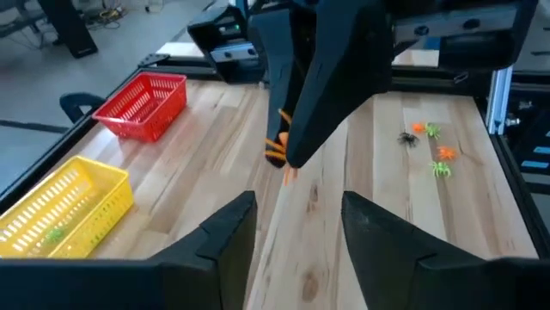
Starting at the camera, which would the arm touch after the longer straight move, the orange spider seen at (279, 153) or the green spider seen at (442, 169)?
The green spider
If the gripper shifted slightly left, as seen from its camera, would its distance to the black spider seen at (407, 139) become larger or smaller?
Larger
From the camera's angle, does the green spider seen at (442, 169) head right if it's pushed at the orange spider seen at (279, 153)?
No
If the box drawn around the orange spider seen at (279, 153) is expanded until it covers the black spider seen at (407, 139) too, which vertical edge of the box stays where it was, the left or right one?
Left
After turning this image 90 degrees to the right, is the green spider seen at (442, 169) in the bottom or top half?
Bottom
In a depth visualization where nearer surfaces are drawn brighter, which would appear darker, the green spider seen at (442, 169) or the orange spider seen at (279, 153)?
The green spider
